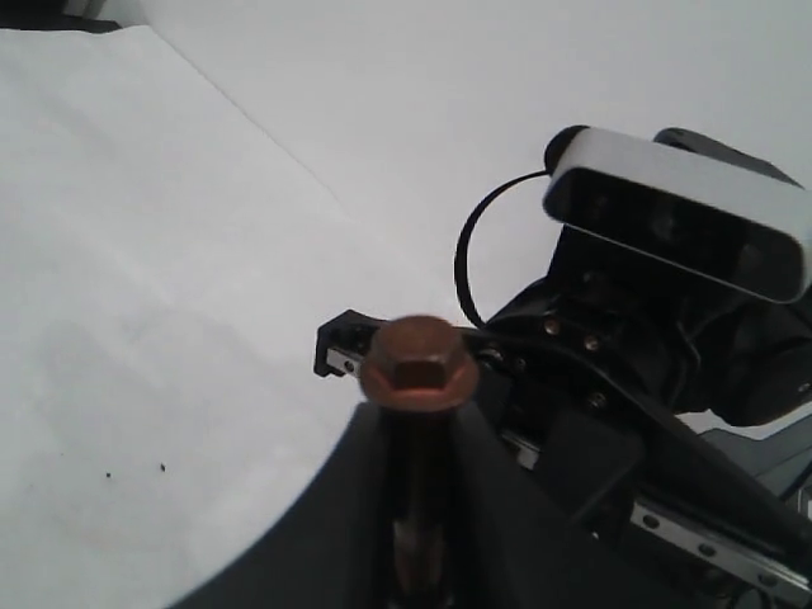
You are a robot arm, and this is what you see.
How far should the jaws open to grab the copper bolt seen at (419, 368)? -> Around 19 mm across.
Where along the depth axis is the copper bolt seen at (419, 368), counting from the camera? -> 99 mm.
